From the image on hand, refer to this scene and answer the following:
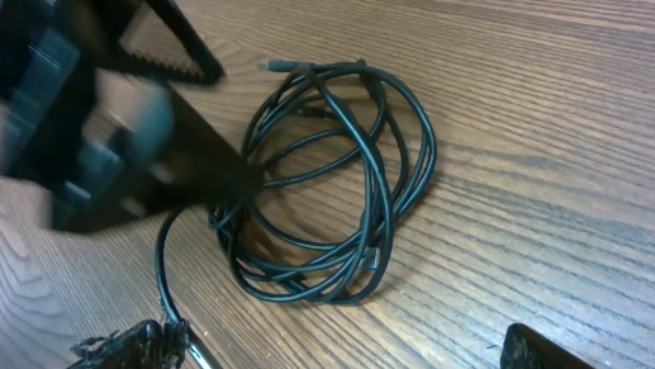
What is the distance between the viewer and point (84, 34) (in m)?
0.134

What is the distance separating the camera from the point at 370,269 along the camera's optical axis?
244mm

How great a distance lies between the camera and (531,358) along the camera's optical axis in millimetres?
79

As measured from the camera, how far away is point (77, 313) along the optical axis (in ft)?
1.130

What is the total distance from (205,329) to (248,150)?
0.134m

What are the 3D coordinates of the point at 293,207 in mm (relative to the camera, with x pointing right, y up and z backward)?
(-24, -16, -291)

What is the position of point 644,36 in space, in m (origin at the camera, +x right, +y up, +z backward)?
(0.183, 0.086, -0.231)

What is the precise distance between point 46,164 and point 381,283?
172 millimetres

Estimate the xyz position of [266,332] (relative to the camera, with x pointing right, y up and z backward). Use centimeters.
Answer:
(-3.8, -9.3, -25.8)

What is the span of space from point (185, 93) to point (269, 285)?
234 mm

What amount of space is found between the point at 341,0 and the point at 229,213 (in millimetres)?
215

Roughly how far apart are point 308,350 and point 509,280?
4.75 inches

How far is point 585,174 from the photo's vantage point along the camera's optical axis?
0.700ft

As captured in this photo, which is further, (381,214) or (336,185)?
(336,185)

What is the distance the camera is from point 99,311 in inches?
13.16

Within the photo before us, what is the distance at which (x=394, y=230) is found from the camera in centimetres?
24.9

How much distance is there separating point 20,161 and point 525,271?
0.224 meters

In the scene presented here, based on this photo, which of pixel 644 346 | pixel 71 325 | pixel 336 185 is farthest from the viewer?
pixel 71 325

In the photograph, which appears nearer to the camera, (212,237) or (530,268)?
(530,268)

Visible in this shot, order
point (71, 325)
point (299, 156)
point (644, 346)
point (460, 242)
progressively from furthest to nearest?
point (71, 325)
point (299, 156)
point (460, 242)
point (644, 346)

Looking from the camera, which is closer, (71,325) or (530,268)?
(530,268)

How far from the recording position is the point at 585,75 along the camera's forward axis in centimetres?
23.6

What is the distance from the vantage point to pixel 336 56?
1.112 ft
